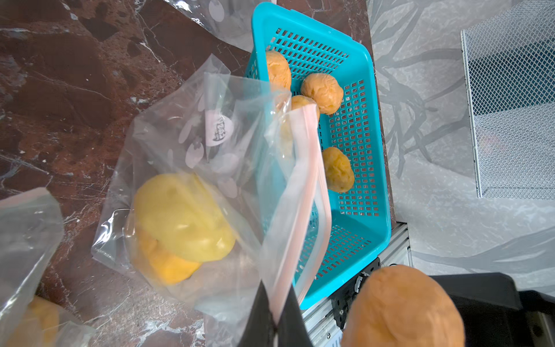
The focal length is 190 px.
Depth check: which is nearer the camera, the spot at x=381, y=219 or the spot at x=347, y=275?
spot at x=347, y=275

Depth check: which is nearer the camera, the spot at x=51, y=122 or the spot at x=462, y=46?
spot at x=51, y=122

Depth check: which is nearer the camera, the spot at x=459, y=118 or the spot at x=53, y=333?
spot at x=53, y=333

